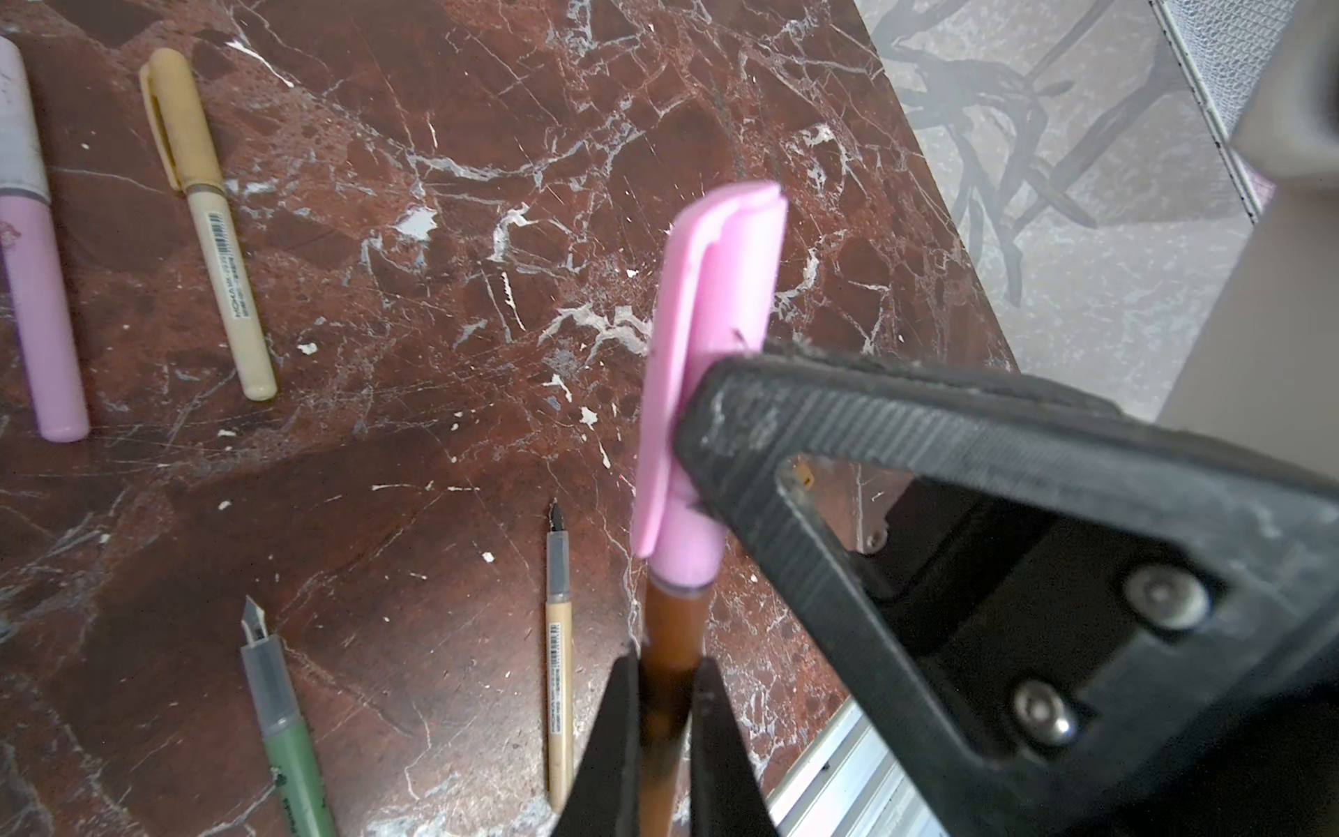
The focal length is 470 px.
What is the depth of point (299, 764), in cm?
16.3
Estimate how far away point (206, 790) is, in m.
0.16
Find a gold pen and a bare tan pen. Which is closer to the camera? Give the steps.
Gold pen: at (174, 109), depth ≈ 18.8 cm
Bare tan pen: at (560, 579), depth ≈ 22.4 cm
Depths: 18.8 < 22.4
Answer: gold pen
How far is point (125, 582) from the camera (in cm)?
15.9
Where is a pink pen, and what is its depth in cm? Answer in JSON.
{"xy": [722, 248], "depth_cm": 6.2}
